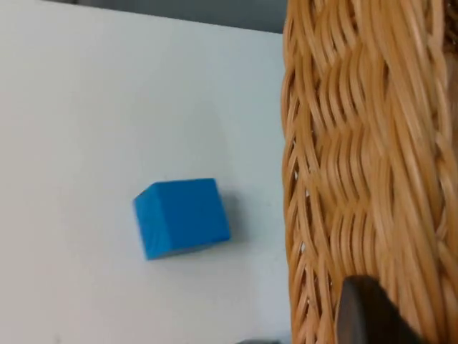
the blue cube at (182,218) span across ... 6.9 centimeters
the blue cube at (182,218) distance to camera ... 32.0 centimeters
